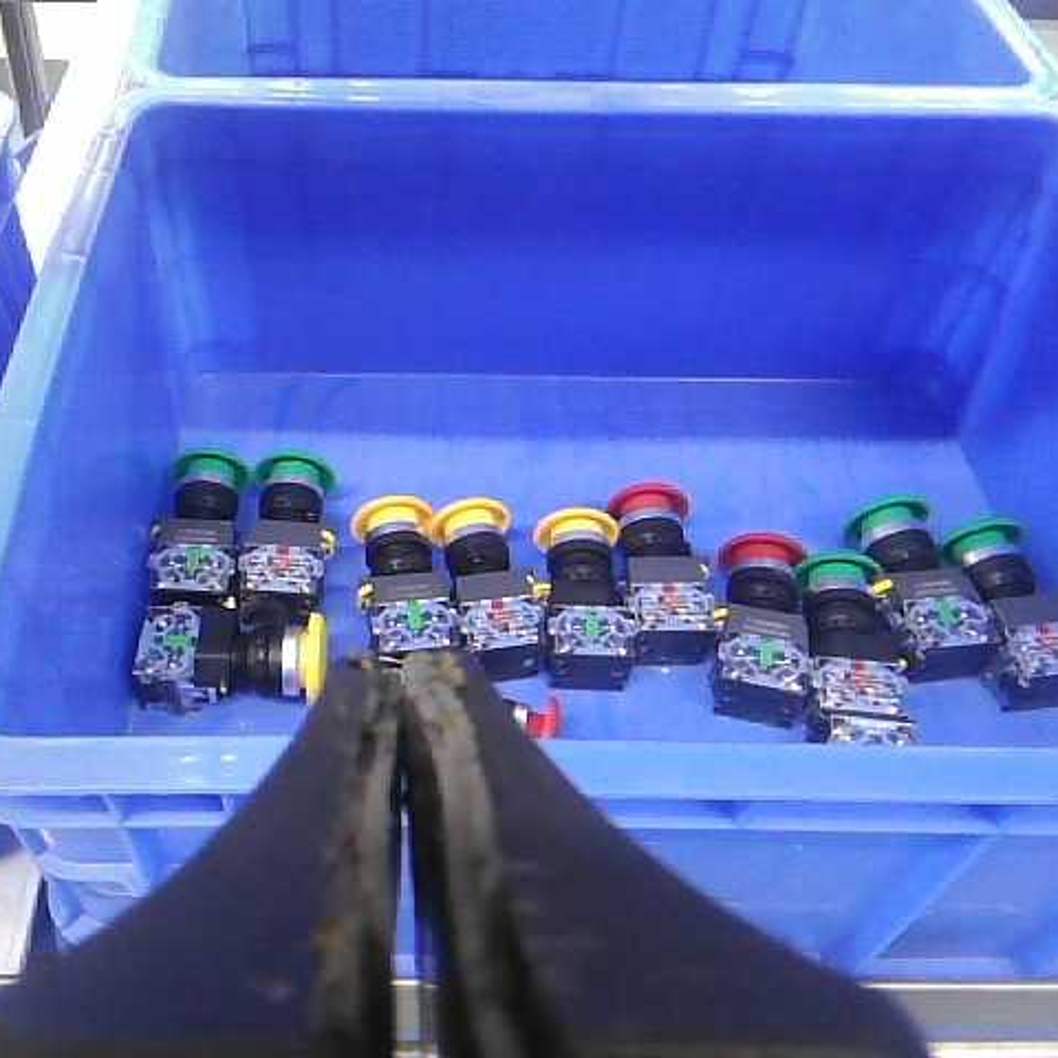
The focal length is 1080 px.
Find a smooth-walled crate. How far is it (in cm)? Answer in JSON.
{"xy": [829, 42], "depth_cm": 70.8}
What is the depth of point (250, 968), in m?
0.060
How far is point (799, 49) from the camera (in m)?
0.749
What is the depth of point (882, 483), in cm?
53.6
